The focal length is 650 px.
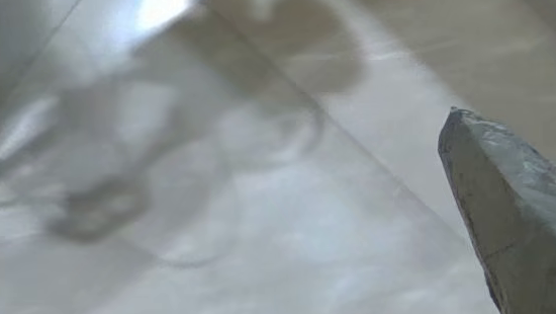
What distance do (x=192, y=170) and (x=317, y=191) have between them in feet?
0.364

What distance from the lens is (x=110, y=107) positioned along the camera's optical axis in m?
0.566

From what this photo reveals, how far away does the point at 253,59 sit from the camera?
0.544m

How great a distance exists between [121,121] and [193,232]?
0.409ft

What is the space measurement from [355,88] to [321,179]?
0.084m

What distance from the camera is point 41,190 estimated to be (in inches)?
23.46

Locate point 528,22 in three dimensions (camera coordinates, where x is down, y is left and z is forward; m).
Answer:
(-0.099, -0.179, 0.531)

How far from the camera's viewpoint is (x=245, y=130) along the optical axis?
0.568 meters

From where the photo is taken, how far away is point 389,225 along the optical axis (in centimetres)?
59.7

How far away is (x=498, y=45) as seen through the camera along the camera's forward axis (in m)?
0.537

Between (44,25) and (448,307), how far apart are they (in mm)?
437

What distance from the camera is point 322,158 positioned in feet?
1.886

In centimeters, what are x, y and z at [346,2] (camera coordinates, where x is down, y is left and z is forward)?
(-11.9, -4.9, 52.6)

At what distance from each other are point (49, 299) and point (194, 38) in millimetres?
303

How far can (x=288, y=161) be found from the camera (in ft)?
1.892

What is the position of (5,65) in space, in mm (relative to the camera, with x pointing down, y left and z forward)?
(-84, 246, 556)

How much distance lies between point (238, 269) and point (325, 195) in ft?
0.360

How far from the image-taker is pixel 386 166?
57.5cm
